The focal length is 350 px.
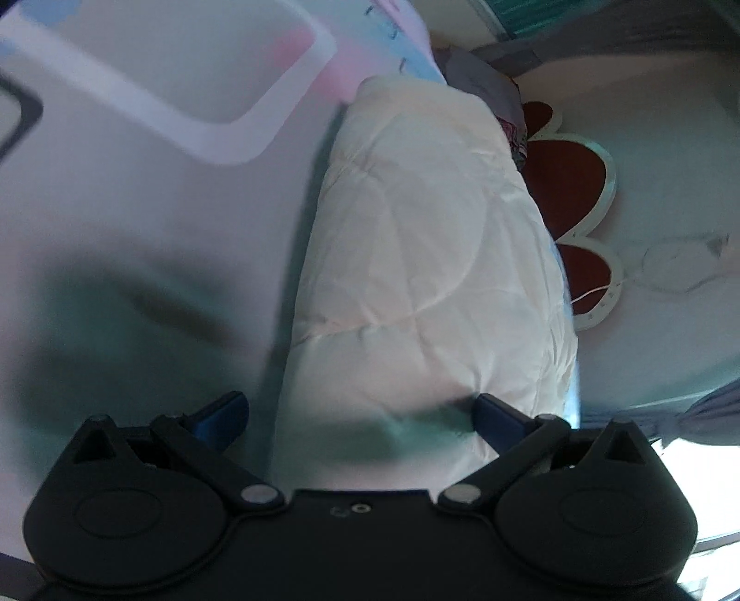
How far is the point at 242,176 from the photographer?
160 millimetres

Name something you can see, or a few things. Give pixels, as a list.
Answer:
- white cable [590, 293]
- bed sheet [139, 231]
- white quilted padded garment [426, 278]

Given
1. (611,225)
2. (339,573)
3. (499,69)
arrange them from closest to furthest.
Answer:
(339,573) < (611,225) < (499,69)

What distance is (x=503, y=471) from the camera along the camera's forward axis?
0.231ft

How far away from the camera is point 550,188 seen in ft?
4.28

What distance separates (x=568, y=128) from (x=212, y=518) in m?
2.00

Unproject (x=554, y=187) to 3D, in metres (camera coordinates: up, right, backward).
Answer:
(0.559, 0.825, -1.294)

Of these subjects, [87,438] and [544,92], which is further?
[544,92]

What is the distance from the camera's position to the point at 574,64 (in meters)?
1.25

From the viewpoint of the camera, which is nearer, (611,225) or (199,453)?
(199,453)

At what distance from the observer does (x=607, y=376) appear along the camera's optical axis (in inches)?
38.72

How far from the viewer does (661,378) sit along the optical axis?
2.760ft

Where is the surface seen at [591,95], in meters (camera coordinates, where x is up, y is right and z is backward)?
(1.233, 1.260, -1.348)

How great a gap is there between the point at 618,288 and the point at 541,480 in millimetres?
1302

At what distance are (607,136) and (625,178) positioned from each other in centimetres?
31.2

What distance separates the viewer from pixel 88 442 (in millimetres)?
67

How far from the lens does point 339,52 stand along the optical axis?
23.3 cm
